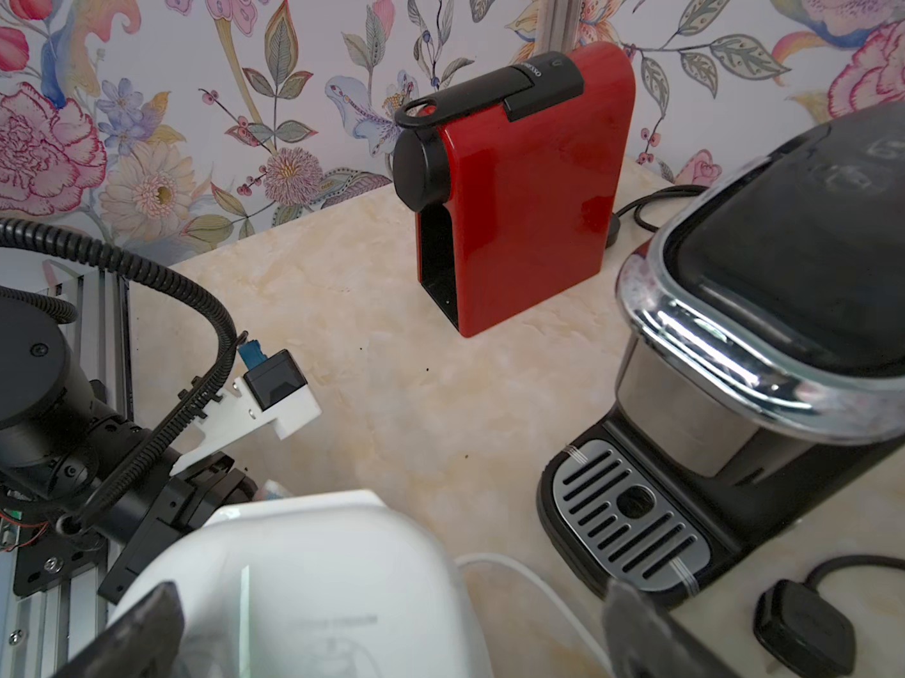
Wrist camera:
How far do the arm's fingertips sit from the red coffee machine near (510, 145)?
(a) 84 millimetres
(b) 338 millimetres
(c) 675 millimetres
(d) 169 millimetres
(b) 338 millimetres
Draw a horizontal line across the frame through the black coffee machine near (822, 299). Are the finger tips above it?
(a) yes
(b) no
(b) no
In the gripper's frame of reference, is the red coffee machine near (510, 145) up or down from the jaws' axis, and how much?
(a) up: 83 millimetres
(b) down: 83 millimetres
(a) up: 83 millimetres
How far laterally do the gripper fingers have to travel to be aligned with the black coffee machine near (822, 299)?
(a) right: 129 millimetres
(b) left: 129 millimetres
(a) right: 129 millimetres
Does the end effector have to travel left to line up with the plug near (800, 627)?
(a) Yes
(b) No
(b) No
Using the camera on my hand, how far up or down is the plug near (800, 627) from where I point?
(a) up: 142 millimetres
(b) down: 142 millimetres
(b) down: 142 millimetres
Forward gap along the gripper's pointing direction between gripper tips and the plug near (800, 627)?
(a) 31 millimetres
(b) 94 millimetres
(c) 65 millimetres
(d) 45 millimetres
(b) 94 millimetres
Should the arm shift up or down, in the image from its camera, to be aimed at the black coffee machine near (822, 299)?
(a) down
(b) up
(b) up
